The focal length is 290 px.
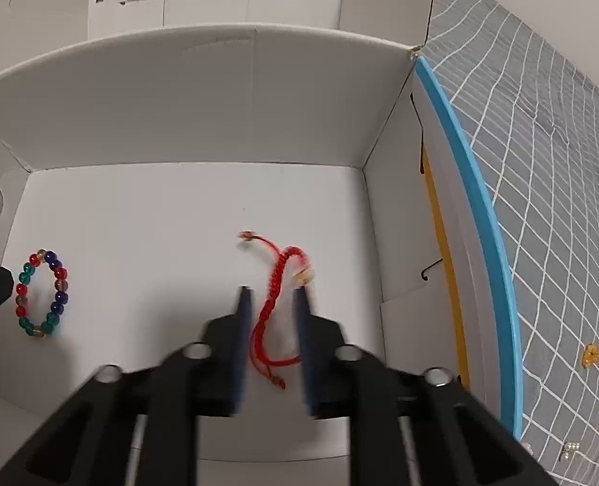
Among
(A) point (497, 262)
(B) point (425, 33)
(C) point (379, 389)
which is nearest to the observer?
(C) point (379, 389)

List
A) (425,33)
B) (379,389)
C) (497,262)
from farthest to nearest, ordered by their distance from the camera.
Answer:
(425,33) > (497,262) > (379,389)

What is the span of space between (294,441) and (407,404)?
129 millimetres

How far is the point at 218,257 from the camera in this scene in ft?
0.648

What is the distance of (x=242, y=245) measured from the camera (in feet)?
0.666

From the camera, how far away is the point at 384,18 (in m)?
0.173

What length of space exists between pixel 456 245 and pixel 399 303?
0.068m

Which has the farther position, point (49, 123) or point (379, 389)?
point (49, 123)

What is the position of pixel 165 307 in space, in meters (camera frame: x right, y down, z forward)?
(-0.089, 0.045, 0.179)

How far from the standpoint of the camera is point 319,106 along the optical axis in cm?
17.7

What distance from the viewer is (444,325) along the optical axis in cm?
12.4

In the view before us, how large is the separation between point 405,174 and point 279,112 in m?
0.091

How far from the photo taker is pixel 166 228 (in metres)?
0.199

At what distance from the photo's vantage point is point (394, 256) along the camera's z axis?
18.5cm

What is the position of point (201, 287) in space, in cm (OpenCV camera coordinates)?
(-6.6, 3.0, 18.8)

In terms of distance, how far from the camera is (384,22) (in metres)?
0.175

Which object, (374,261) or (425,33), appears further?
(374,261)

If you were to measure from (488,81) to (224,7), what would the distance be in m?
0.467

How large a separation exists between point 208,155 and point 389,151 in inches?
5.42

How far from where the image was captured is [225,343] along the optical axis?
0.274 ft

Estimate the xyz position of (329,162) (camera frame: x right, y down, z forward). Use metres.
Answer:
(0.025, -0.066, 0.234)

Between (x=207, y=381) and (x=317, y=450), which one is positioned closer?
(x=207, y=381)

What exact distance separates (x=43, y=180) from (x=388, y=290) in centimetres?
31.7
